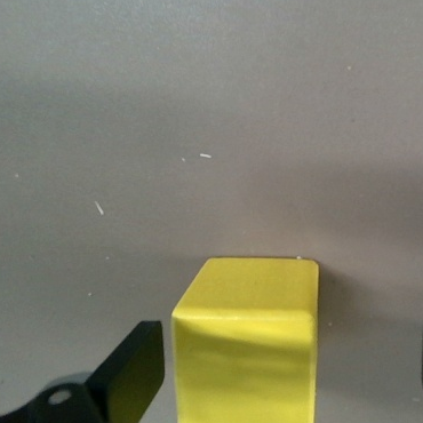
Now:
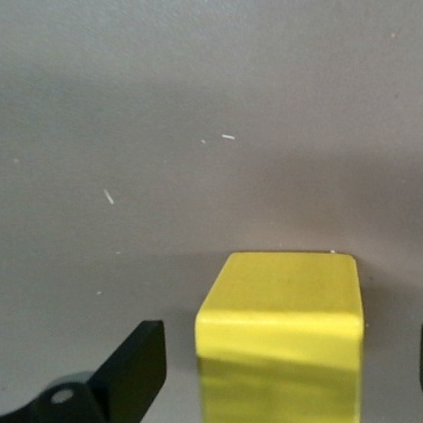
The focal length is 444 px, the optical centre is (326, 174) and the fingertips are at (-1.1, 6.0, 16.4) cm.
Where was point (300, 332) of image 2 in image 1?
[261, 327]
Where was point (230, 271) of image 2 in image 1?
[205, 274]
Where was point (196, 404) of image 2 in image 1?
[172, 392]
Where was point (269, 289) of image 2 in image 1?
[238, 290]
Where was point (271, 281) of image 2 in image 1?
[240, 283]
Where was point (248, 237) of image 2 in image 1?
[223, 244]
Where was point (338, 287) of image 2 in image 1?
[298, 289]
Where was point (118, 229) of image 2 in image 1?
[107, 237]
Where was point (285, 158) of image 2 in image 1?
[256, 174]
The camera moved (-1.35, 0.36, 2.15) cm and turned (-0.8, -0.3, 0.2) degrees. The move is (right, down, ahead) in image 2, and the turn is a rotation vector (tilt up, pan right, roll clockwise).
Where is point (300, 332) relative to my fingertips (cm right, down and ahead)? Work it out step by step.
Same point in image 1: (261, 327)
Lens distortion: small
With the camera's turn undone = (261, 327) rotated by (0.8, 0.3, -0.2) degrees = (264, 320)
Disparity in x = 264 − 300 = -36 px
Pixels from centre = 264 − 326 = -62 px
Depth = (focal length × move right − pixels from centre × move ahead) / disparity = (444 × (-1.35) − (-62) × 2.15) / (-36) = (-599.4 − (-133.3)) / (-36) = -466.1 / (-36) = 12.9 cm
Right of the camera = (x − centre x) × depth / focal length = (300 − 326) × 12.9 / 444 = -0.8 cm
Down from the camera = (y − centre y) × depth / focal length = (332 − 174) × 12.9 / 444 = 4.6 cm
From the fingertips = (right, down, depth) − fingertips = (-0.8, 4.6, 12.9) − (-1.1, 6.0, 16.4) = (0.3, -1.4, -3.5) cm
Between the fingers? maybe
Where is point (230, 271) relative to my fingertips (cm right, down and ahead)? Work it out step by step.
Same point in image 1: (205, 274)
Lens distortion: small
With the camera's turn undone = (205, 274) rotated by (0.8, 0.3, -0.2) degrees = (208, 268)
Disparity in x = 208 − 230 = -22 px
Pixels from centre = 208 − 326 = -118 px
Depth = (focal length × move right − pixels from centre × move ahead) / disparity = (444 × (-1.35) − (-118) × 2.15) / (-22) = (-599.4 − (-253.7)) / (-22) = -345.7 / (-22) = 15.7 cm
Right of the camera = (x − centre x) × depth / focal length = (230 − 326) × 15.7 / 444 = -3.4 cm
Down from the camera = (y − centre y) × depth / focal length = (271 − 174) × 15.7 / 444 = 3.4 cm
From the fingertips = (right, down, depth) − fingertips = (-3.4, 3.4, 15.7) − (-1.1, 6.0, 16.4) = (-2.3, -2.6, -0.7) cm
Between the fingers? no
